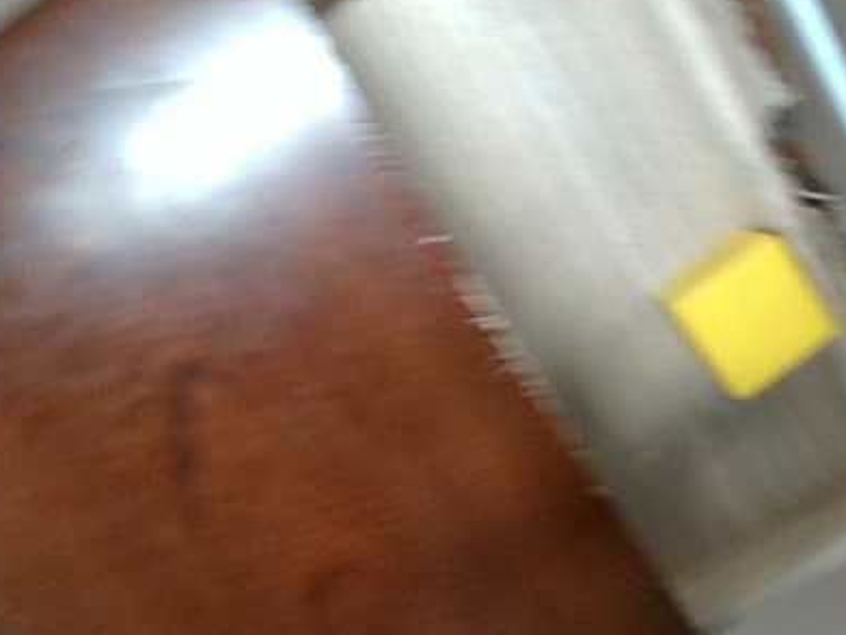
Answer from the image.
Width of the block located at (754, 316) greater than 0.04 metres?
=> yes
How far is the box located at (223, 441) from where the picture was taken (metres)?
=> The camera is 0.295 metres from the box located at (223, 441).
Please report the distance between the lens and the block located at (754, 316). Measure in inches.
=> I'd estimate 13.1 inches.
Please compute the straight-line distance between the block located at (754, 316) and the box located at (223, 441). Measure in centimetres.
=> The distance is about 20.7 centimetres.
